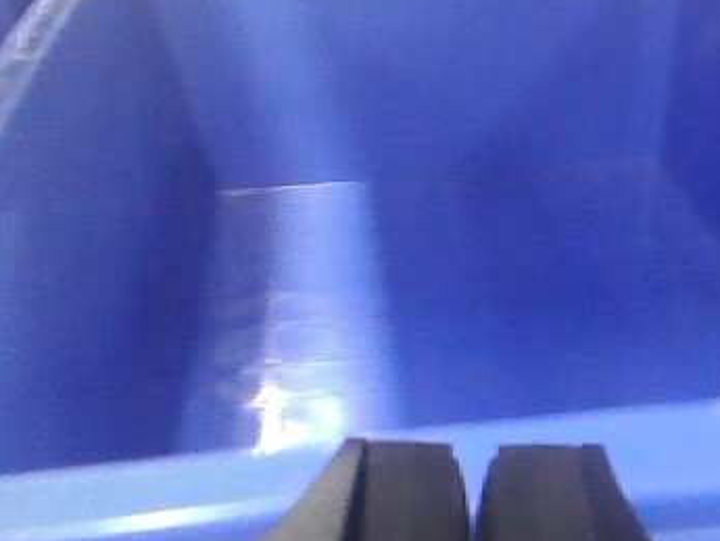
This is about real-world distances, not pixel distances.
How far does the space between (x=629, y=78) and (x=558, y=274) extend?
0.158m

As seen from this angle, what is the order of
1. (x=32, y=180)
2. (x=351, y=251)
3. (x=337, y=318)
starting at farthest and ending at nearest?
(x=351, y=251) → (x=337, y=318) → (x=32, y=180)

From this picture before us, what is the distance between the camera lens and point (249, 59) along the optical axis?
2.027ft

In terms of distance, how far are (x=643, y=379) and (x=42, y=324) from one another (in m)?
0.264

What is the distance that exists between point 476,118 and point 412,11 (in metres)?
0.078

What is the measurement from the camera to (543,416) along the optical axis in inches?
17.87

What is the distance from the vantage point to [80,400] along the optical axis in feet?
1.274

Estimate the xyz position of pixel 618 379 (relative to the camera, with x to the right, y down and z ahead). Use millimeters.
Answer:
(120, 51, 470)

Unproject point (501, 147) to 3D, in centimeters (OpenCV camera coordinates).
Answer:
(9.0, -7.8, 64.8)

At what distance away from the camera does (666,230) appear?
57.8cm

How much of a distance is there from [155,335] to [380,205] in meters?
0.179

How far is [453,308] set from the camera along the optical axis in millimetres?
530

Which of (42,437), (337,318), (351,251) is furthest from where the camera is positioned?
(351,251)

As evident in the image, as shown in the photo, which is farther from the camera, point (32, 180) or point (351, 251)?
point (351, 251)

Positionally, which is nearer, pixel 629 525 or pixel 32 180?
pixel 629 525

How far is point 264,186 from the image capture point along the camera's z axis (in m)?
0.658

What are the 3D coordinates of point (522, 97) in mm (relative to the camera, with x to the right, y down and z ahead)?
(101, -108, 633)

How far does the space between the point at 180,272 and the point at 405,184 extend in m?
0.161

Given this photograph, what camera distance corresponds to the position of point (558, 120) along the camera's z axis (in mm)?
641

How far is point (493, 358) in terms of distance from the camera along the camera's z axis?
0.492m

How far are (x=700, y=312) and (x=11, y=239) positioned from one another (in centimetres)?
33.0

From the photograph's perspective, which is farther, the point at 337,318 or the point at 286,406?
the point at 337,318

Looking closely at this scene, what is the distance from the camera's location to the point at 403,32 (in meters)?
0.613
